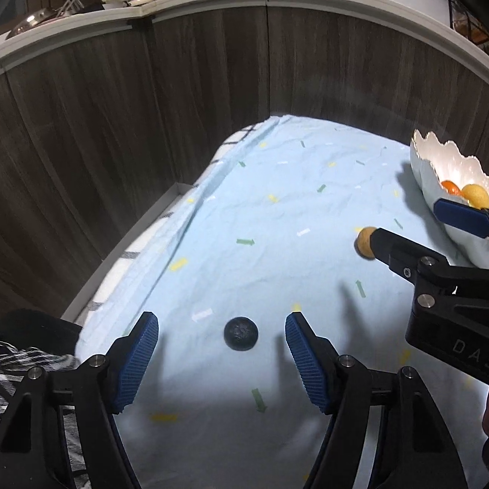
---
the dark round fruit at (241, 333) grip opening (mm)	22
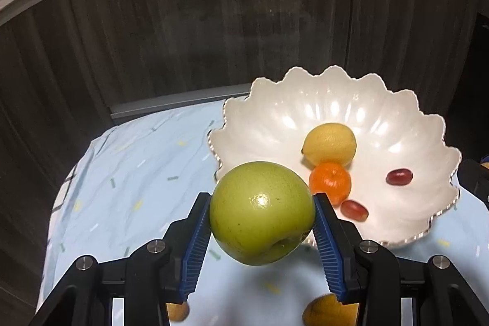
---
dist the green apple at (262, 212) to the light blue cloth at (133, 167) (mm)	291
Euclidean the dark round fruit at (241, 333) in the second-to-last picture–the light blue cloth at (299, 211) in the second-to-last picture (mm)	131
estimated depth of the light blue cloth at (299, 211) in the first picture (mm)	208
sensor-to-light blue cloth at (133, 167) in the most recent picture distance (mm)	320
